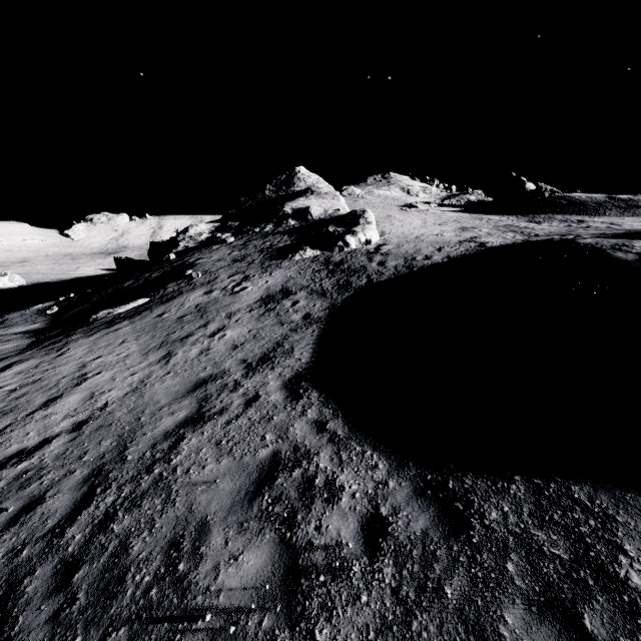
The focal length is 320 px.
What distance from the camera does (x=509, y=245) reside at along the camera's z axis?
16219 mm

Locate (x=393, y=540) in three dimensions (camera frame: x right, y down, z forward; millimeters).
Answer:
(916, 2773, 4043)

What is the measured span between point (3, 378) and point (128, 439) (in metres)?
7.32

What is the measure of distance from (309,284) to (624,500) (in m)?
14.2

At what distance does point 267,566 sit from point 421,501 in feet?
7.13

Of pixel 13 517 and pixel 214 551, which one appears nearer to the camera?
pixel 214 551

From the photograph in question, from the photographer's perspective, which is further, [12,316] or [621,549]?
[12,316]

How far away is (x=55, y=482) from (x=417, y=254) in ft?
60.4

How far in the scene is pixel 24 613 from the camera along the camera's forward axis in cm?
393

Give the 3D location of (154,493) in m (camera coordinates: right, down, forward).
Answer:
(-2.73, 2.85, 5.29)

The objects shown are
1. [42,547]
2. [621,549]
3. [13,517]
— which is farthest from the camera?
[13,517]

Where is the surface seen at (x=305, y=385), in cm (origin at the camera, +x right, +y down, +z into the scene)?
(-35, 158, 783)

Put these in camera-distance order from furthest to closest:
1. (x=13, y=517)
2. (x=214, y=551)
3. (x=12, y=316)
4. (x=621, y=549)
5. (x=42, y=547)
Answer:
(x=12, y=316) > (x=13, y=517) > (x=42, y=547) > (x=214, y=551) > (x=621, y=549)

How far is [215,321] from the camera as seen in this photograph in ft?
43.7

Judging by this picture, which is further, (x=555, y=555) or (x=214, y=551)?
(x=214, y=551)

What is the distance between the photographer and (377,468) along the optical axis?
5156 millimetres

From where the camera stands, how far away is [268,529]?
4.38 metres

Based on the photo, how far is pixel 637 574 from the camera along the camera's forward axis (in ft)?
10.5

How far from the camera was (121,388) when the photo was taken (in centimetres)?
898

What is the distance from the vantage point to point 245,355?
10.0 metres

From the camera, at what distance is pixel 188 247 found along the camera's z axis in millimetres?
34812

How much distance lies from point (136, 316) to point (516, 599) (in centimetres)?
1693

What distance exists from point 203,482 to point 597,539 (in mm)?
5306
